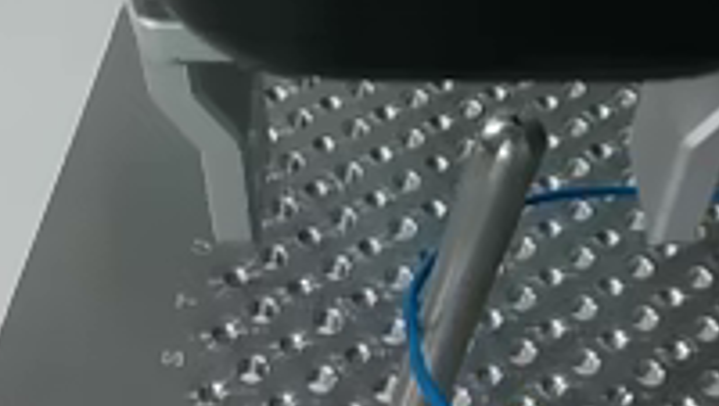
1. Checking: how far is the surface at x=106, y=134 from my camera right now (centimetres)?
36.5 centimetres.
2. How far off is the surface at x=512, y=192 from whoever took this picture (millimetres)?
181 millimetres.
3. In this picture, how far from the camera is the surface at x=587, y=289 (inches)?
14.0 inches.
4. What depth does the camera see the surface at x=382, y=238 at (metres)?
0.355 metres.
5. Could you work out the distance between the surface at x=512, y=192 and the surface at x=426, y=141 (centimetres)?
20.5 centimetres.
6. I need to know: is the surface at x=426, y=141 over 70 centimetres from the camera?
No.
